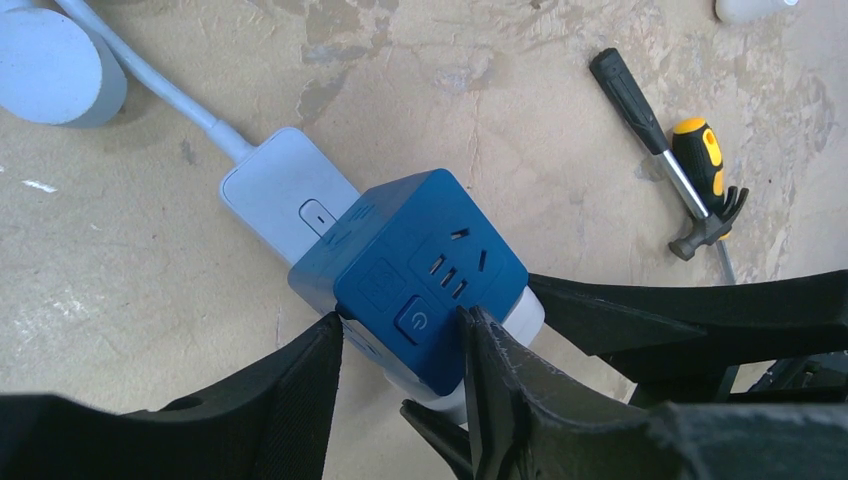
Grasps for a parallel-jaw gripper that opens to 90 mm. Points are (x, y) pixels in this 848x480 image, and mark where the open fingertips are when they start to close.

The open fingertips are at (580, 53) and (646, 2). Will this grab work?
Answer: No

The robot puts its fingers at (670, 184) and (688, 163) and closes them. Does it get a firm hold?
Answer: No

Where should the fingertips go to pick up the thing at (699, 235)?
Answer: [[629, 170], [690, 104]]

